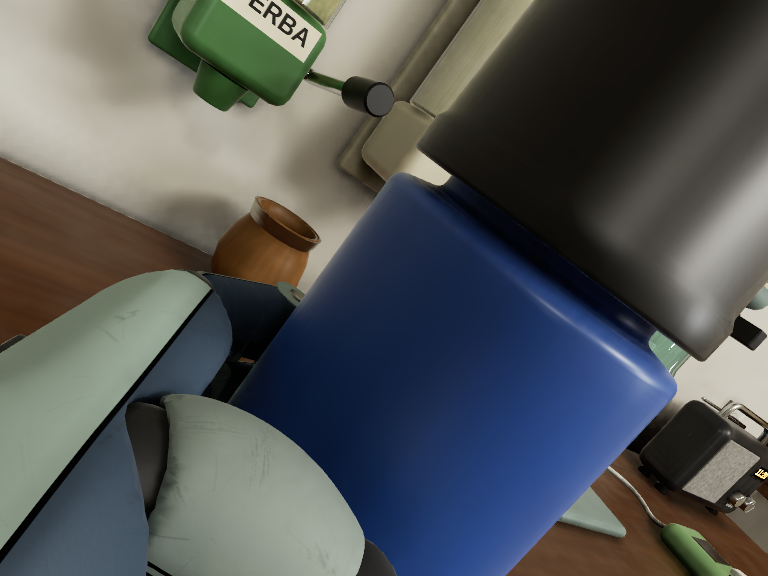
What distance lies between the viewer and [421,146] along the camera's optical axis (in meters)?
0.116

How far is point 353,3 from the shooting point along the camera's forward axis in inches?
20.41

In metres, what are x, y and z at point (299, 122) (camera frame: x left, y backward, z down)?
(0.081, -0.554, -0.158)

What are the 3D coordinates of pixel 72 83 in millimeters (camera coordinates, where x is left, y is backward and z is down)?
(252, -470, -165)

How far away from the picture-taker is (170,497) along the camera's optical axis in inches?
2.82

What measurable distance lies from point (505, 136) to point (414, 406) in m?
0.049

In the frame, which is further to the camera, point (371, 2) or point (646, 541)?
point (646, 541)

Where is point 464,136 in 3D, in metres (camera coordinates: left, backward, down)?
(-0.014, -0.104, -0.027)

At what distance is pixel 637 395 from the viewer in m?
0.101

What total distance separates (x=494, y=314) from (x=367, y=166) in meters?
0.513

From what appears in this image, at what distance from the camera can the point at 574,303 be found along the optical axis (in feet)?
0.321

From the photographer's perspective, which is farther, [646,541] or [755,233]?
[646,541]

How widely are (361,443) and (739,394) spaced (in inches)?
50.53

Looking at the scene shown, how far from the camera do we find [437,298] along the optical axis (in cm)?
9.9

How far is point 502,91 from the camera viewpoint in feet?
0.339

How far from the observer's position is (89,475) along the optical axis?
6.3 centimetres

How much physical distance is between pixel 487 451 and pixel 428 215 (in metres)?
0.042

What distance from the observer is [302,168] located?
1.898ft

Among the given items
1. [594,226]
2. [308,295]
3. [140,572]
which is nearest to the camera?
[140,572]

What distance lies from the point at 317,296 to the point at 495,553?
61 mm

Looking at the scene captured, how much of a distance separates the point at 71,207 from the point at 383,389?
1.477ft

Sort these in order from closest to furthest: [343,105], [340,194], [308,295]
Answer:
[308,295]
[343,105]
[340,194]

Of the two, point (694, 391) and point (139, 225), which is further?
point (694, 391)
